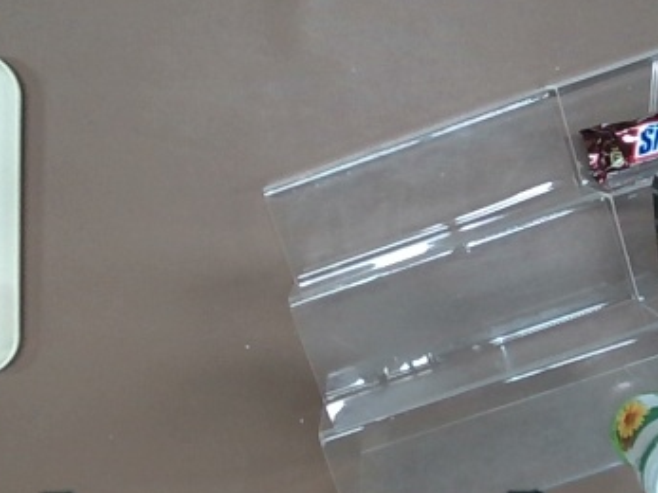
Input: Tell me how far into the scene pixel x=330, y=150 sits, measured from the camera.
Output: Looks like 584 mm.
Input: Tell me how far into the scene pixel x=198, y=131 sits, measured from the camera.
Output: Looks like 590 mm.
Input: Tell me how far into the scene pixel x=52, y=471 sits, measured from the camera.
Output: Looks like 643 mm.
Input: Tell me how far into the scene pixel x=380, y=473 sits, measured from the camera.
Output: Looks like 532 mm.
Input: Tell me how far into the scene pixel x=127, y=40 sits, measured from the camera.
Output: Looks like 584 mm.
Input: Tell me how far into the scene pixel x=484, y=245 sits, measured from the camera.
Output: Looks like 584 mm.
